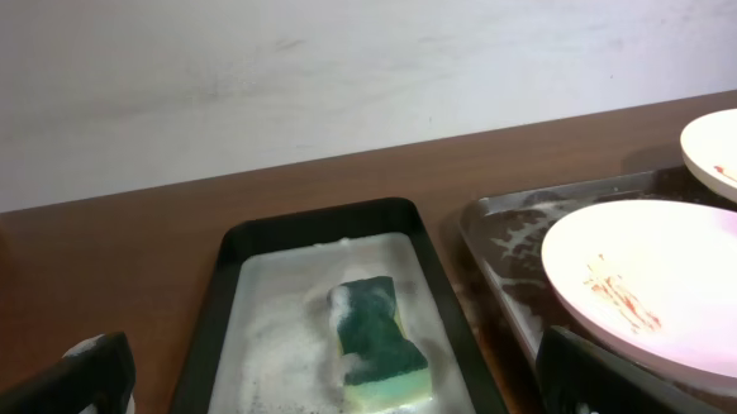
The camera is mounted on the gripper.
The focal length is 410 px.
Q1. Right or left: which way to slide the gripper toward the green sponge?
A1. right

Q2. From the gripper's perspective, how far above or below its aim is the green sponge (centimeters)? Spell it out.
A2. thirteen centimetres down

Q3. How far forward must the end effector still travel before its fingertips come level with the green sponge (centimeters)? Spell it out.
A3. eleven centimetres

